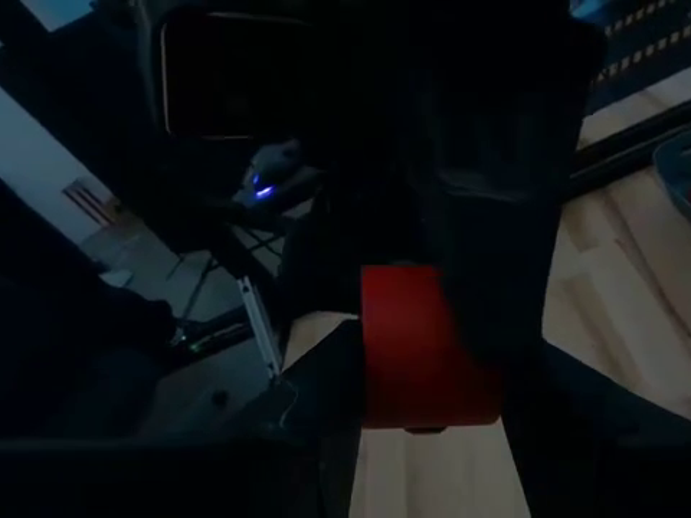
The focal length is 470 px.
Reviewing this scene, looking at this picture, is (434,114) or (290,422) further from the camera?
(434,114)

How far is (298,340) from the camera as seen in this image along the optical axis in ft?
2.340

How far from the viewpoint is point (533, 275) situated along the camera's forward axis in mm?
88

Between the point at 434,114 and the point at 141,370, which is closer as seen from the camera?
the point at 434,114

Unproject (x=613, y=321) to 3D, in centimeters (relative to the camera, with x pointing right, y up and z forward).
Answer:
(26.2, -6.1, 43.3)

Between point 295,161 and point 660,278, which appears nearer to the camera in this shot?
point 660,278

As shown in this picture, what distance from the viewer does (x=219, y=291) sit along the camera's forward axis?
315.1cm

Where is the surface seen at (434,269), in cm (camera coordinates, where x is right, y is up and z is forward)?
(2.0, -0.2, 10.5)

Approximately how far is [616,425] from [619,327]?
0.434m

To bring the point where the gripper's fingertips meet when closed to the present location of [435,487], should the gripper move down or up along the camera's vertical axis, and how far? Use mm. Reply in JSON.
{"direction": "down", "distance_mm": 190}

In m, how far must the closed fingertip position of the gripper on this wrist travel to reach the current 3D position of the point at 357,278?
0.048

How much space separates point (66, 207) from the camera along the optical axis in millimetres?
4263

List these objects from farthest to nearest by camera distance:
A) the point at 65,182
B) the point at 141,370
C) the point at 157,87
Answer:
the point at 65,182 → the point at 141,370 → the point at 157,87

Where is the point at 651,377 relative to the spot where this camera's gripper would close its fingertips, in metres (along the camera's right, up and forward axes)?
(0.240, -0.082, 0.268)

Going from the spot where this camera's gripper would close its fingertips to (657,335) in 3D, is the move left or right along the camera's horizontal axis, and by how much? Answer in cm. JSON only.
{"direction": "right", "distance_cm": 26.1}

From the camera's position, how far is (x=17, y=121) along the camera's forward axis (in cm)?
390.2

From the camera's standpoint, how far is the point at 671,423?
0.191 feet

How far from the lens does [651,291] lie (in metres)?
0.432

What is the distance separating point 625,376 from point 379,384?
0.389 meters

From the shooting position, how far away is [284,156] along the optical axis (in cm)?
111.1

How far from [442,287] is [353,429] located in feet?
0.105

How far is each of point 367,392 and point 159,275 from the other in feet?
13.434

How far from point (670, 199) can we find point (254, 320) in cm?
56.4

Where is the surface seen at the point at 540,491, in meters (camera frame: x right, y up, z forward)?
(0.034, -0.040, 0.077)

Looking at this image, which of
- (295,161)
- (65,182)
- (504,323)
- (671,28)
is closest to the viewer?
(504,323)

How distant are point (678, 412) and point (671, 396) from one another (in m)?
0.015

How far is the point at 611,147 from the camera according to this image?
59.4 centimetres
